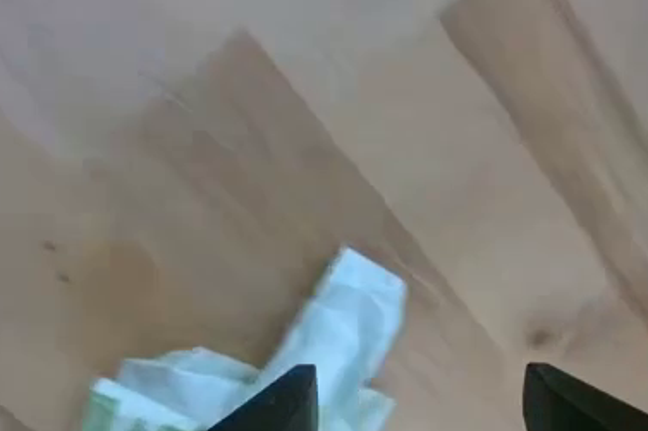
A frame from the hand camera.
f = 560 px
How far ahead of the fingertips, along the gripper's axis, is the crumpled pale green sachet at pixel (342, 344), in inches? 0.6
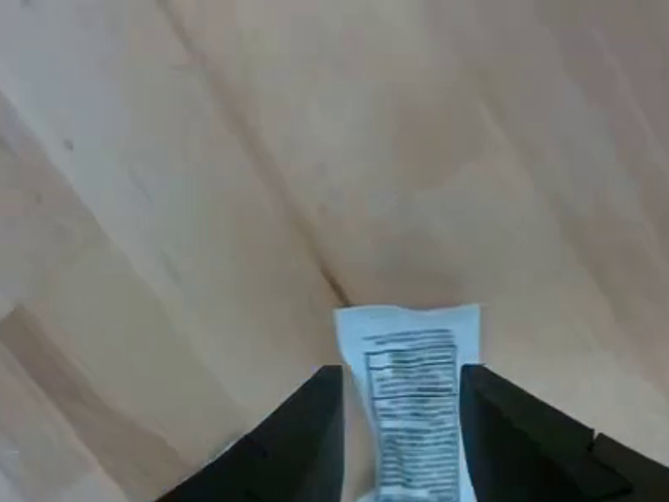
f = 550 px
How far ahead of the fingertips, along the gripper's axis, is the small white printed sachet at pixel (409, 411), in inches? 0.9
